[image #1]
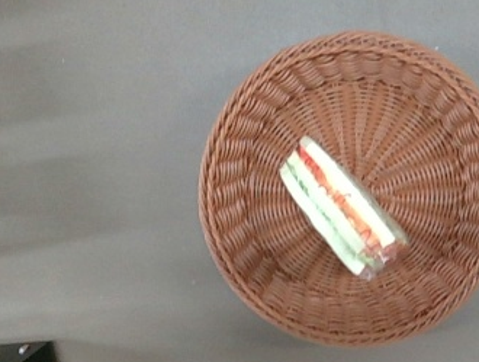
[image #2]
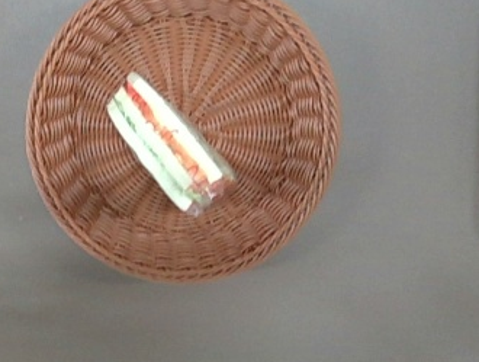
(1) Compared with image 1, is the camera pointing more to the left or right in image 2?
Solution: right
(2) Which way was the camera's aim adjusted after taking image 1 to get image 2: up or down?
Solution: down
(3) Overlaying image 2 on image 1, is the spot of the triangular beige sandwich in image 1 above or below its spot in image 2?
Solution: below
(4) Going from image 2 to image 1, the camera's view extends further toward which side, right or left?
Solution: left
